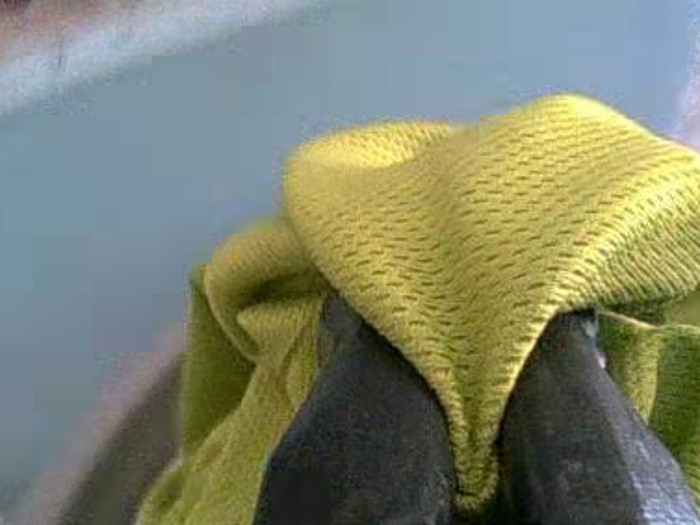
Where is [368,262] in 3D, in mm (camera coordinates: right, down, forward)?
(2, 0, 77)

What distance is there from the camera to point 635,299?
0.08m

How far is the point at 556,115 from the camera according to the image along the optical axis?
9.0 centimetres

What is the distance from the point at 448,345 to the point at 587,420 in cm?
1.4

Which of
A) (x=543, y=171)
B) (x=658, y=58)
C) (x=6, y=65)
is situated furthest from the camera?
(x=658, y=58)

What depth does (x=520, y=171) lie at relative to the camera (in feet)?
0.27

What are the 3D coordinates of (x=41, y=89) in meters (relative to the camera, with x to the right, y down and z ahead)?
(-0.088, -0.050, 0.223)

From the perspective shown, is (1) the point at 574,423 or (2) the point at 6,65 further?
(2) the point at 6,65

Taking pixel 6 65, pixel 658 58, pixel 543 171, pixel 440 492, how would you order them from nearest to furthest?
pixel 440 492, pixel 543 171, pixel 6 65, pixel 658 58

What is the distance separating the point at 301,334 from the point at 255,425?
15 mm

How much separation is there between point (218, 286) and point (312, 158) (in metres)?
0.03

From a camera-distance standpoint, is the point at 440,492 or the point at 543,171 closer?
the point at 440,492

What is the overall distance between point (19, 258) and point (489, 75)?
0.18 m

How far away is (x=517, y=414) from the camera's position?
0.06 m

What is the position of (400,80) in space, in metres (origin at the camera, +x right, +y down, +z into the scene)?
(0.018, -0.064, 0.268)

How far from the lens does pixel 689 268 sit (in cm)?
8.5

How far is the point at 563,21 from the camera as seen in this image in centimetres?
28.2

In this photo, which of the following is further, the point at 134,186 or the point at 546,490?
the point at 134,186

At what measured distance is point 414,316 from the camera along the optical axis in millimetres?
70

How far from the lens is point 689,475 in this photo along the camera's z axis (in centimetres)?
8.7

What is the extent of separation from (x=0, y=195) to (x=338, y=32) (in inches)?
4.61

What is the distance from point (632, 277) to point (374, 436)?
3.5 centimetres

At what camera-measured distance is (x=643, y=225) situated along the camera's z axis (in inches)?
3.03
